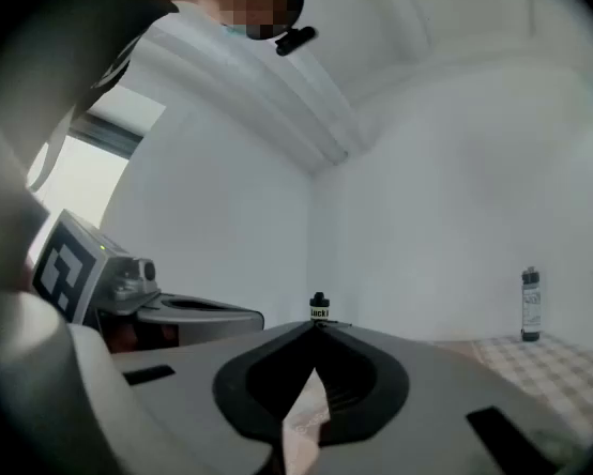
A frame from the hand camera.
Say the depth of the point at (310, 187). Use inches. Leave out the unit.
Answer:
49.9
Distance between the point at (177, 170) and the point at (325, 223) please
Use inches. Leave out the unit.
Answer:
34.7
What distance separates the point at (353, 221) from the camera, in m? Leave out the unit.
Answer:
0.910
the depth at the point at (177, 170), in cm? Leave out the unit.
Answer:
61.9
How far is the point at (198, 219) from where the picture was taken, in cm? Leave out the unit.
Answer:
66.6
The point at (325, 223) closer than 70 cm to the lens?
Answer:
no
